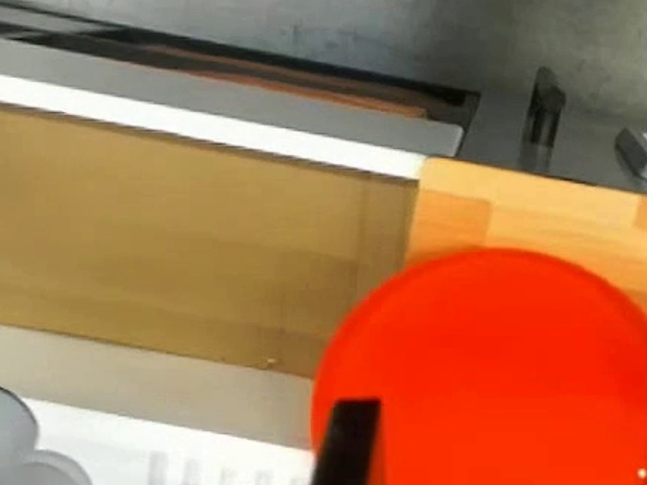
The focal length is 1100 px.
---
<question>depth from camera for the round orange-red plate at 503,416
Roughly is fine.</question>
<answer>About 55 cm</answer>
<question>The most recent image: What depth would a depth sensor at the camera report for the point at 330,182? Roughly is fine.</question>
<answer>About 65 cm</answer>
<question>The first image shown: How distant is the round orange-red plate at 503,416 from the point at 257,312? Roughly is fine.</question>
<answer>About 18 cm</answer>
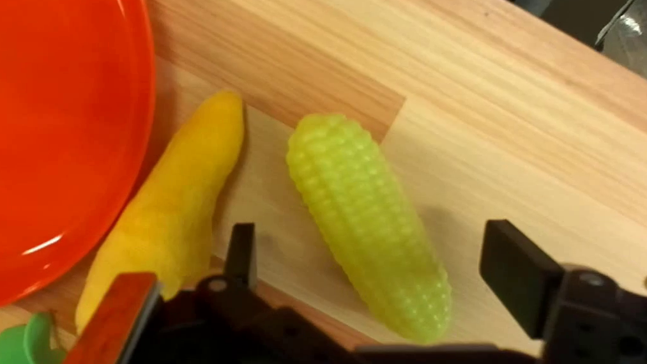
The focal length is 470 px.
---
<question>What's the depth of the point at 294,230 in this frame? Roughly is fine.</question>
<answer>About 19 cm</answer>
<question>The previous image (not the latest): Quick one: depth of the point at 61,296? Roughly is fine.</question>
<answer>About 69 cm</answer>
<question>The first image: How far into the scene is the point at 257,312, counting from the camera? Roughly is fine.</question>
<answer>About 67 cm</answer>
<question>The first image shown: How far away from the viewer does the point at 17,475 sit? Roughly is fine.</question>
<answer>About 60 cm</answer>
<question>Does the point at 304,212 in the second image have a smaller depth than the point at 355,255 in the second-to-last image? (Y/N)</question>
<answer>Y</answer>
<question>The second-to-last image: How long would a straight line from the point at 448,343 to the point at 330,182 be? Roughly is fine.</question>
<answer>About 14 cm</answer>
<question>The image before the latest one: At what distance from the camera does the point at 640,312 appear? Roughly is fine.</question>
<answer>About 51 cm</answer>
